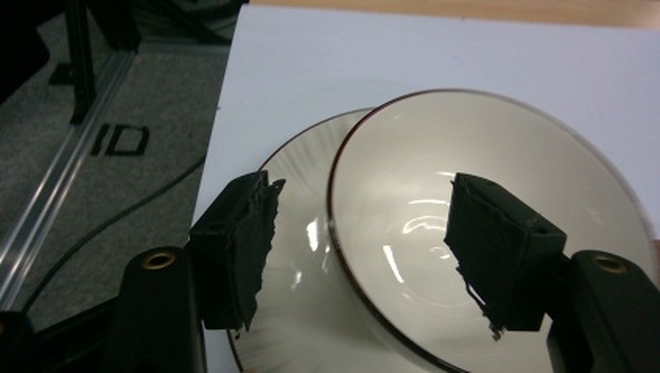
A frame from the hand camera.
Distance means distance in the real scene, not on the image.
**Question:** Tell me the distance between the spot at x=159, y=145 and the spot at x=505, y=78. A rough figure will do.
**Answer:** 92 cm

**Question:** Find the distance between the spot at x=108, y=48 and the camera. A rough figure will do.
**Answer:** 111 cm

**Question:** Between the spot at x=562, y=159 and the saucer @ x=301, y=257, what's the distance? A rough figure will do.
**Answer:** 13 cm

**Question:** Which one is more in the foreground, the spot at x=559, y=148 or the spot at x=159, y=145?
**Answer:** The spot at x=559, y=148

